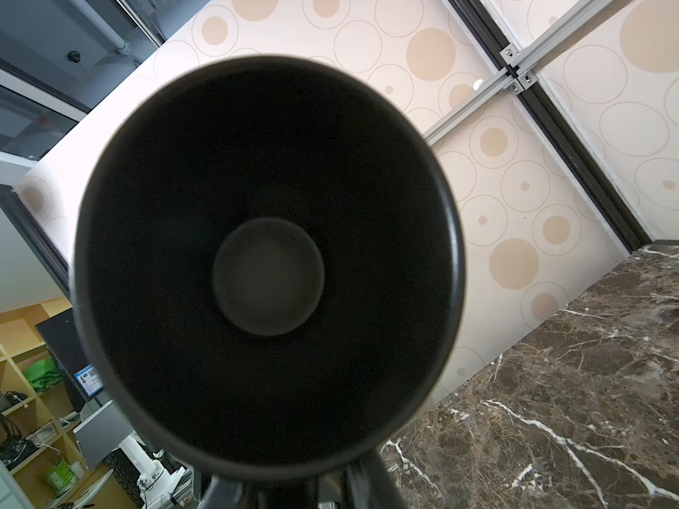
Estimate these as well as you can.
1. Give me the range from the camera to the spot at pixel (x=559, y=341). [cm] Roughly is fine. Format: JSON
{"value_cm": 62}
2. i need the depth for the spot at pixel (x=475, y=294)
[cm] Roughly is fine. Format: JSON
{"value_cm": 74}
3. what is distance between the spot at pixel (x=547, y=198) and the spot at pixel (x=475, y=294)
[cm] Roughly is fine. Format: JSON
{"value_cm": 25}
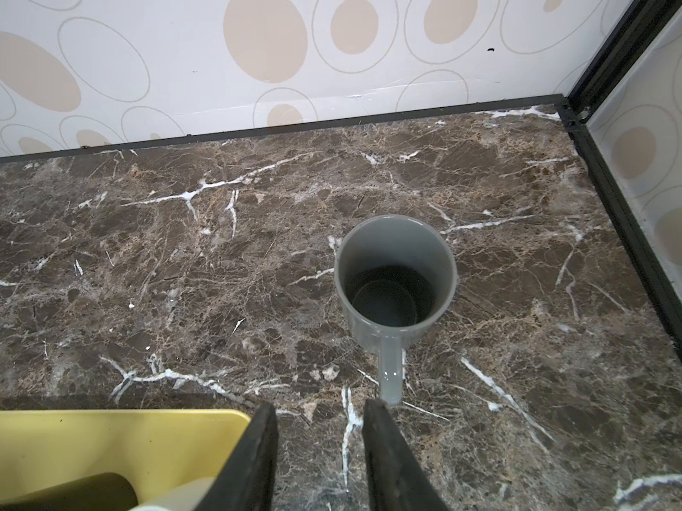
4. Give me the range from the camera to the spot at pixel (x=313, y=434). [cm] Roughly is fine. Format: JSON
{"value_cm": 26}
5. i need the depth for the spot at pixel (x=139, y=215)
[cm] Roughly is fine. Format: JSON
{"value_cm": 37}
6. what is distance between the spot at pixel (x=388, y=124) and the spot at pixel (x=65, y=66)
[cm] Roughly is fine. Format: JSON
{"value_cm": 45}
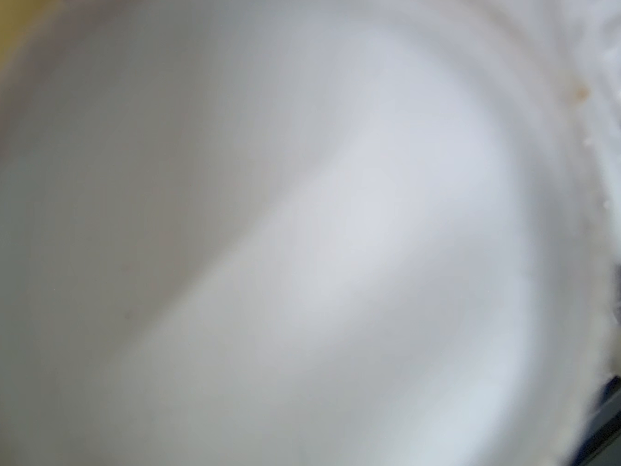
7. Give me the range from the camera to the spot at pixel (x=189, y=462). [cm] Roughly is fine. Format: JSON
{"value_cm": 3}
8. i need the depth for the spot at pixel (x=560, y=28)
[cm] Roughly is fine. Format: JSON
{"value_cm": 5}
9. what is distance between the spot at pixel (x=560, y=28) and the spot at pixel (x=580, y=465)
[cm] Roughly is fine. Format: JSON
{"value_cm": 20}
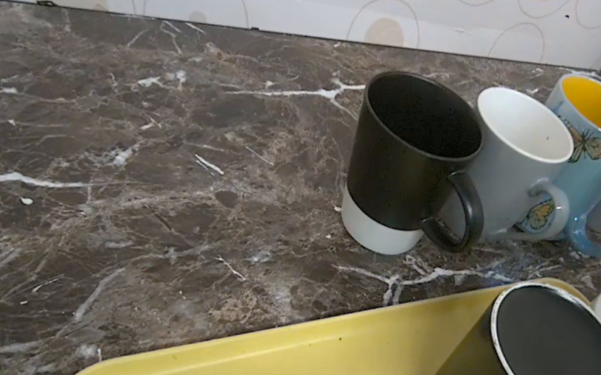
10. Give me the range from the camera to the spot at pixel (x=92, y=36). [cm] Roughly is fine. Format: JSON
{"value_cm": 49}
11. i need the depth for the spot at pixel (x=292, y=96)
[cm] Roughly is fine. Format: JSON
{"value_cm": 50}
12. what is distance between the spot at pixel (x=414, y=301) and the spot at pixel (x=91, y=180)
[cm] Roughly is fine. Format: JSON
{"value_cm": 23}
